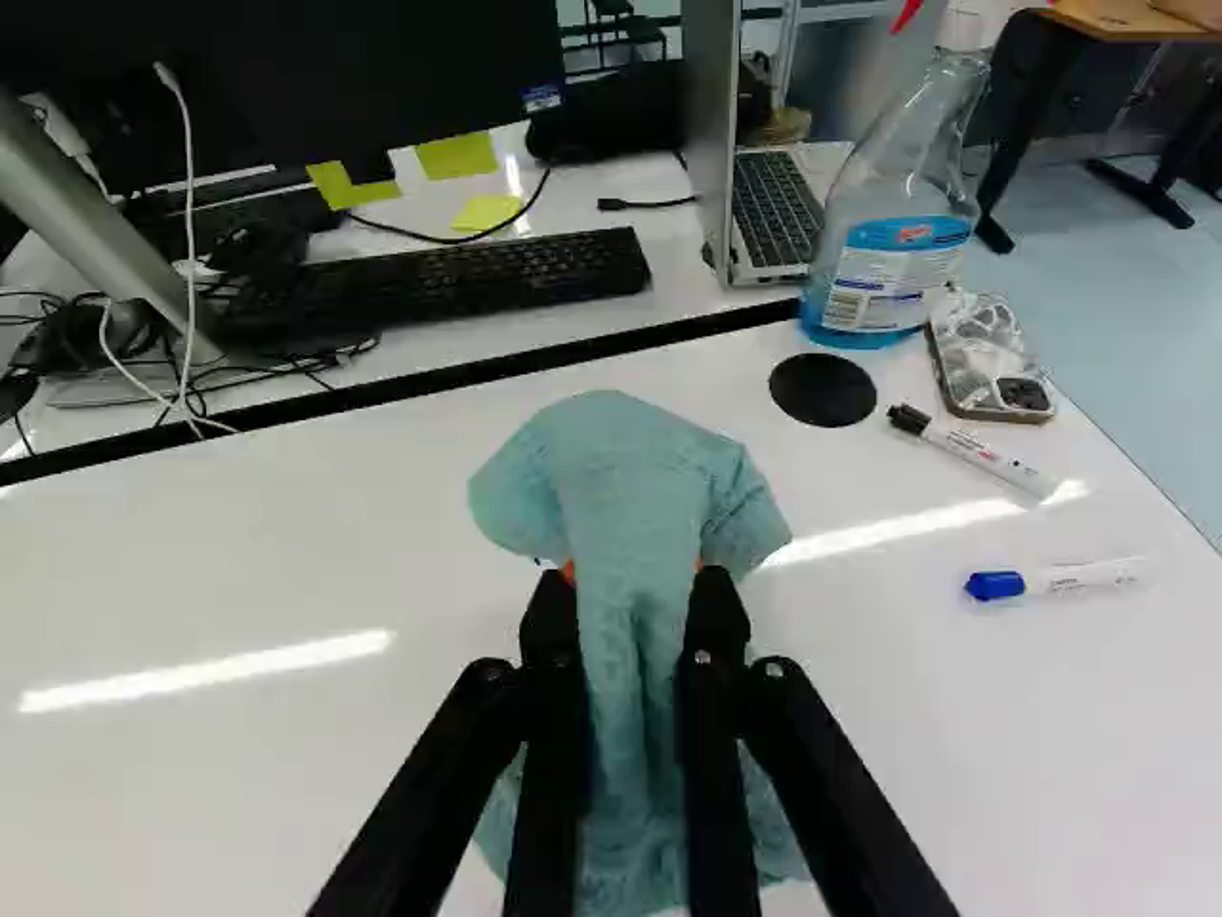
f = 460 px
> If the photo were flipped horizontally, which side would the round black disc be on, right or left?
Left
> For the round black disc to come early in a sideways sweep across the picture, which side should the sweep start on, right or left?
Right
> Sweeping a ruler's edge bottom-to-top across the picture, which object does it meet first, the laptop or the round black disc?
The round black disc
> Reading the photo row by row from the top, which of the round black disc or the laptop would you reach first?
The laptop
